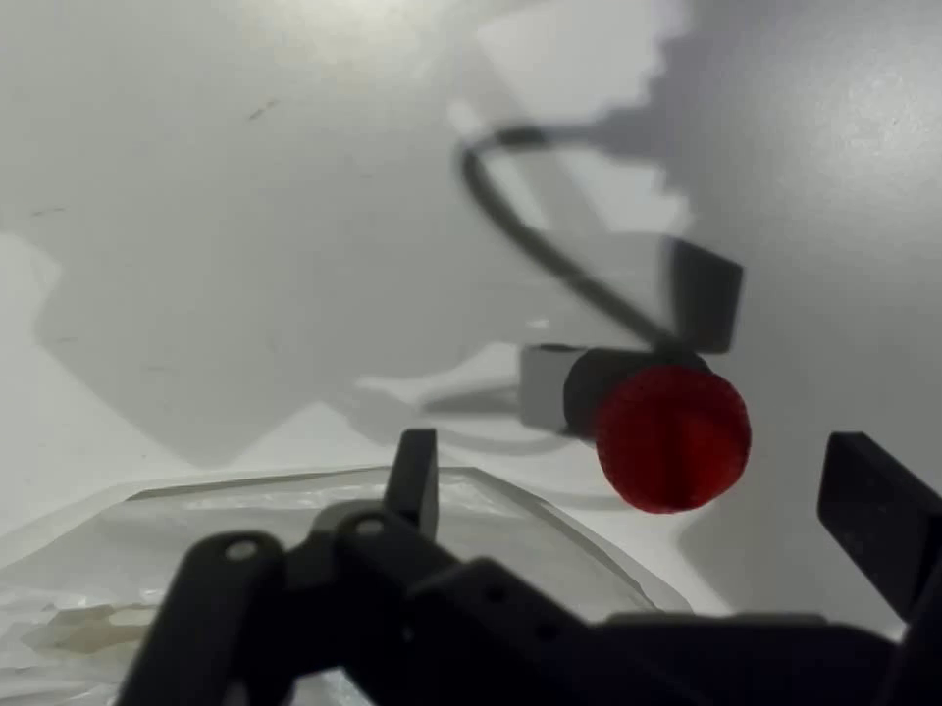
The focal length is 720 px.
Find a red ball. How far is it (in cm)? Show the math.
Location: (670, 425)
Opposite edges: (596, 439), (751, 439)
Apparent size = 751 − 596 = 155 px
Real size ≈ 4.5 cm
Distance from the camera = focal length × real size ÷ apparent size = 720 × 4.5 ÷ 155 = 20.9 cm
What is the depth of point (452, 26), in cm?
19.7
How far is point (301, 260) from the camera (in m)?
0.23
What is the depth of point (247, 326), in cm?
24.2
